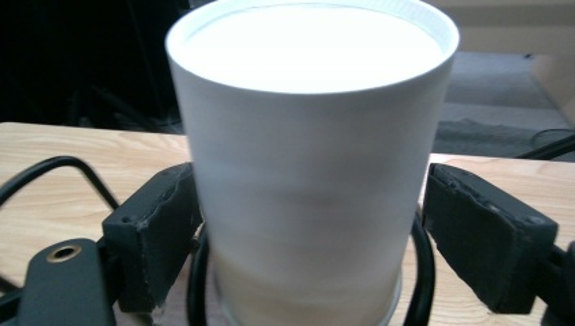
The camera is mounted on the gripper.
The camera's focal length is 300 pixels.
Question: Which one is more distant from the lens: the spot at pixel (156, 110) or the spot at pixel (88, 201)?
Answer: spot at pixel (156, 110)

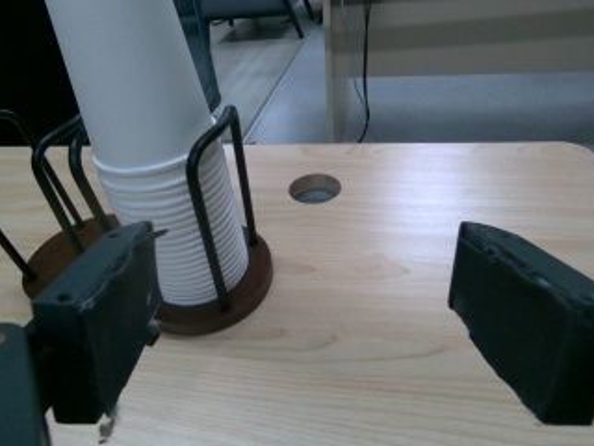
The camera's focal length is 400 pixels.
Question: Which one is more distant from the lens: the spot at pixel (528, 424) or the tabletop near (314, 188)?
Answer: tabletop near (314, 188)

